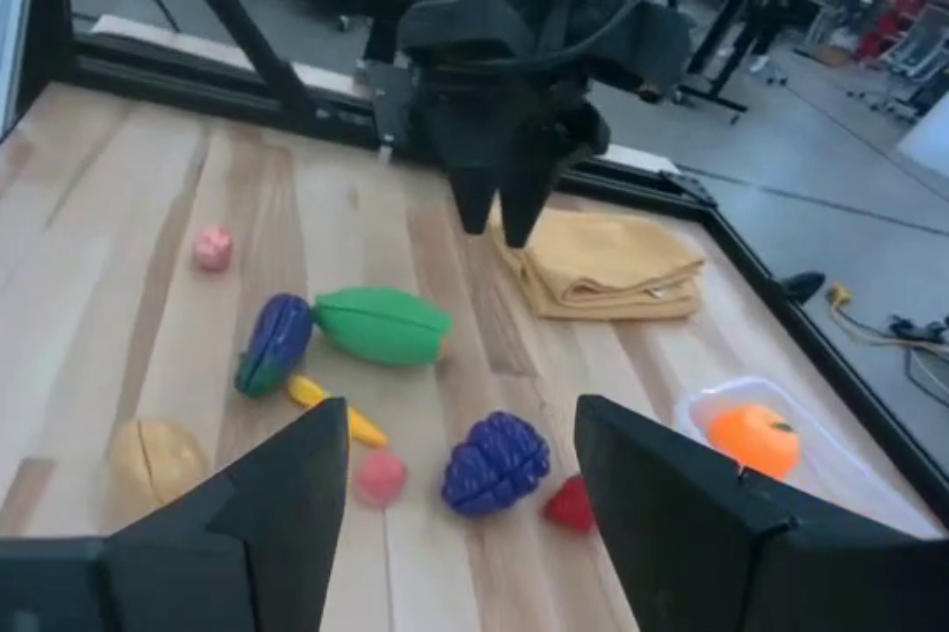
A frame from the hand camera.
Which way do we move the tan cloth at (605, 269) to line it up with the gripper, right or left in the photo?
Left

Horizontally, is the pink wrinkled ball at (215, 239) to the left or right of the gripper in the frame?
Left

